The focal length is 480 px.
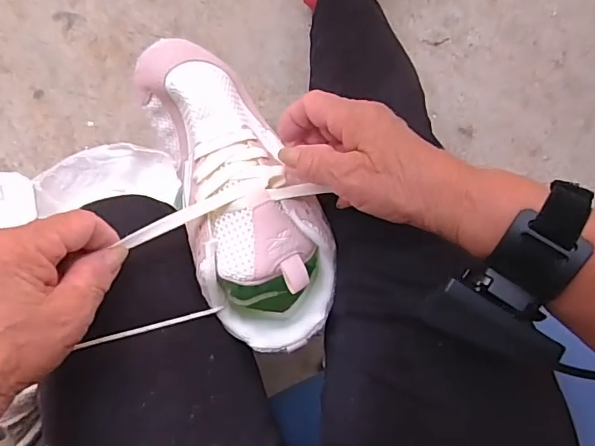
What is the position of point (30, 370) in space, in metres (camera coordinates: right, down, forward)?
(-0.123, 0.068, 0.225)

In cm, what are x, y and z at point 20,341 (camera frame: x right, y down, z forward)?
(-12.5, 5.3, 22.0)

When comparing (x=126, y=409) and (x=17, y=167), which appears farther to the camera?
(x=17, y=167)

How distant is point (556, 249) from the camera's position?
22.0cm

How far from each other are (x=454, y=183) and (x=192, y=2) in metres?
0.575

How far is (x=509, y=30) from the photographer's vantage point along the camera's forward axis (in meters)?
0.681

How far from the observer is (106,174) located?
0.573 metres

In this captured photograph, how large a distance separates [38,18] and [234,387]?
0.617 m

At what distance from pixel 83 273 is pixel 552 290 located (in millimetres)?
238

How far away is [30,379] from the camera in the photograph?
0.741 ft

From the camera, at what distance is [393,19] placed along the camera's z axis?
2.257ft

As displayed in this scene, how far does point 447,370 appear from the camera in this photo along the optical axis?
0.316m

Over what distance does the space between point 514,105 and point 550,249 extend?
0.525 meters

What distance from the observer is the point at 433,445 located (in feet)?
1.020

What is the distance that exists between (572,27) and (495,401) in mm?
605

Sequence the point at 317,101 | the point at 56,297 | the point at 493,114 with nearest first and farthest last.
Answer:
the point at 56,297 → the point at 317,101 → the point at 493,114

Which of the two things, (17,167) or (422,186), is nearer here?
(422,186)

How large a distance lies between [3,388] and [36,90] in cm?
58.8

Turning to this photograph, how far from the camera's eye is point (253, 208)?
317mm

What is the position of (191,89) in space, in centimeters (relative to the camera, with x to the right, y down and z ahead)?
(-7.1, -9.0, 32.7)

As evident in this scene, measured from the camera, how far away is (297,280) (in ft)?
1.055

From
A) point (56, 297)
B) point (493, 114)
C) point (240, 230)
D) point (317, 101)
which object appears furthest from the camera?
point (493, 114)

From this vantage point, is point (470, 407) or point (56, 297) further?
point (470, 407)
